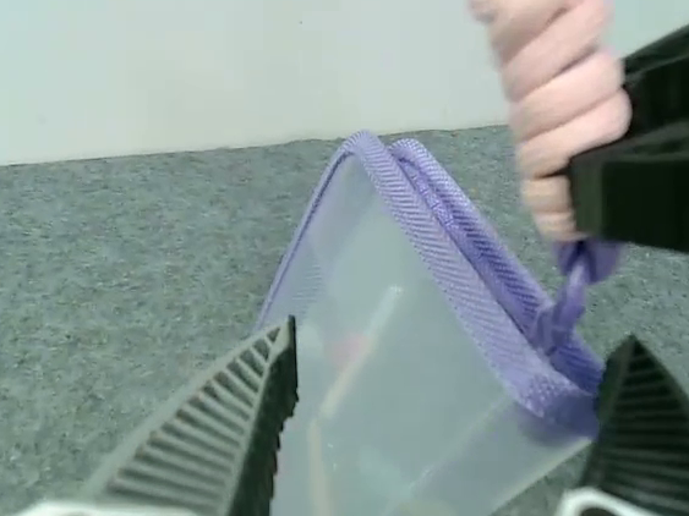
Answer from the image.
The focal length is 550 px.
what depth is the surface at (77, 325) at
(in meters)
Roughly 0.358 m.
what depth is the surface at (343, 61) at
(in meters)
Roughly 0.589 m.
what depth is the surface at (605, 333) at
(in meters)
Roughly 0.470 m.
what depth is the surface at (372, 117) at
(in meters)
Roughly 0.661 m.
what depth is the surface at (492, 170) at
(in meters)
Roughly 0.671 m.
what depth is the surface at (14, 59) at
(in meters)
Roughly 0.431 m.
